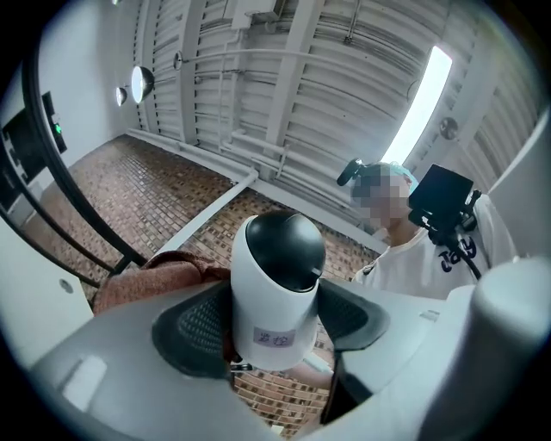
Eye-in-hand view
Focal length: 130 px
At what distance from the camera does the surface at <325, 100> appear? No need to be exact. Somewhere near 115 cm.
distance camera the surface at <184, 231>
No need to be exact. Somewhere near 95 cm.
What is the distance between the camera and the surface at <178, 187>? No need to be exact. About 145 cm from the camera.
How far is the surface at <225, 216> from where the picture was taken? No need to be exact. Close to 134 cm.
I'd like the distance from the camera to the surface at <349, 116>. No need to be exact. I'd estimate 115 cm.
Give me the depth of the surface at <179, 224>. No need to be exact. It's about 115 cm away.
